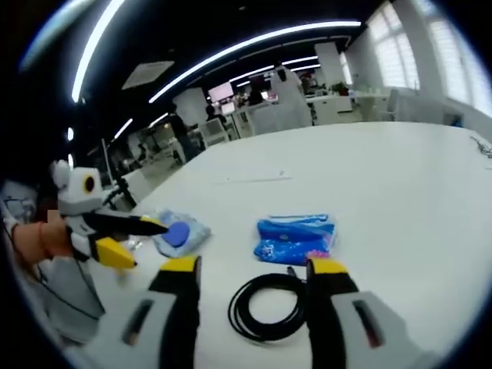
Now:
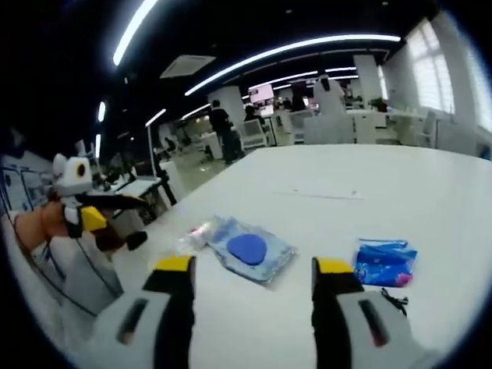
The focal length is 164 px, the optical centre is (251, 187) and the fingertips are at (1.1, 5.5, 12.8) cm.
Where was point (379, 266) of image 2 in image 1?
[288, 243]
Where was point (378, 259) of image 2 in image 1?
[284, 235]
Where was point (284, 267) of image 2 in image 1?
[198, 246]
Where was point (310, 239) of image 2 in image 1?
[226, 220]
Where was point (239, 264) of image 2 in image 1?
[168, 247]
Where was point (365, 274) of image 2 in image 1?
[270, 252]
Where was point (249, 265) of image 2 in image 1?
[174, 247]
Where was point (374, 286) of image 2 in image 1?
[280, 265]
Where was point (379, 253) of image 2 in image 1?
[282, 228]
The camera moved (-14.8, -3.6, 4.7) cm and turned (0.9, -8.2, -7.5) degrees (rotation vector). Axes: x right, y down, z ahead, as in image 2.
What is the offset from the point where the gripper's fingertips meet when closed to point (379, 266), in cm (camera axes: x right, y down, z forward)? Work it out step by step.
Same point in image 1: (288, 243)
Lens distortion: too large to triangulate
Depth by eye ≈ 20.5 cm
Right of the camera ≈ 23.4 cm
Down from the camera ≈ 14.5 cm
From the fingertips = (right, down, depth) - fingertips = (23.4, 14.5, 20.5) - (1.1, 5.5, 12.8) = (22.3, 9.0, 7.7) cm
Is that point where the fingertips would close? no
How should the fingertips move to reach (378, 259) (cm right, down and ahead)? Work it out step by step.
Same point in image 1: (284, 235)
Lens distortion: too large to triangulate
Depth by eye ≈ 21.0 cm
Right of the camera ≈ 23.1 cm
Down from the camera ≈ 13.1 cm
From the fingertips = (right, down, depth) - fingertips = (23.1, 13.1, 21.0) - (1.1, 5.5, 12.8) = (22.0, 7.6, 8.2) cm
Is that point where the fingertips would close? no
